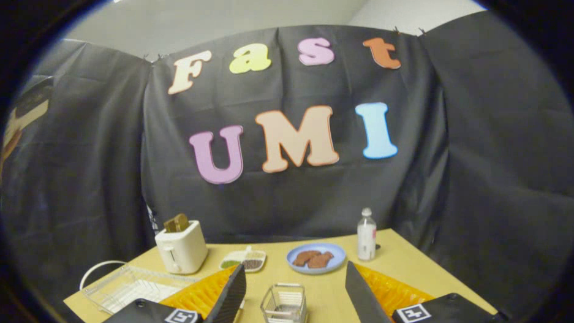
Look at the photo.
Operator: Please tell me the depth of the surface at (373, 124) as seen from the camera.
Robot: 0.919 meters
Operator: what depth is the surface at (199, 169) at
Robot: 1.006 meters
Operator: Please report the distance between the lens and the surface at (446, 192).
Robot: 0.807 meters
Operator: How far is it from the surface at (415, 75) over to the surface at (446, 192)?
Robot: 0.771 meters
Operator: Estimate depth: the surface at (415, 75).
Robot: 0.877 meters
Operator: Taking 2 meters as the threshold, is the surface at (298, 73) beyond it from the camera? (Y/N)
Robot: N
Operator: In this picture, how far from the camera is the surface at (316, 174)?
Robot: 0.941 meters
